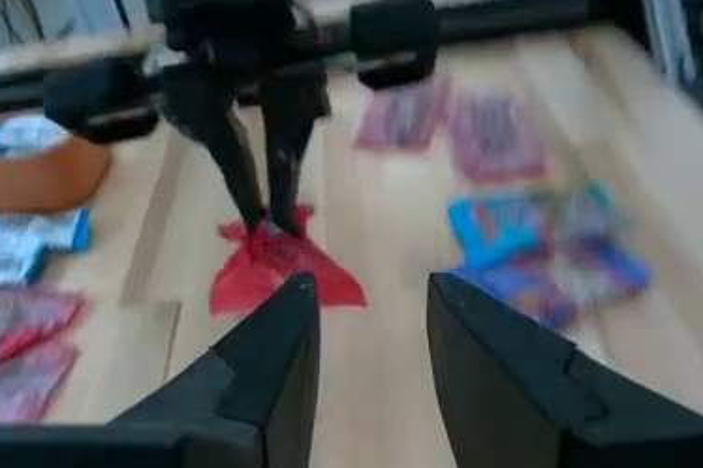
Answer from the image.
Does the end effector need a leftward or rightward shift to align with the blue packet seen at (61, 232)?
left
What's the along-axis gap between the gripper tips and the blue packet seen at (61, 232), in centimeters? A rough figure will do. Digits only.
29
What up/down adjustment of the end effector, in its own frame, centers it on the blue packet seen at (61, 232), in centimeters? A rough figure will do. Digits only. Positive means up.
-11
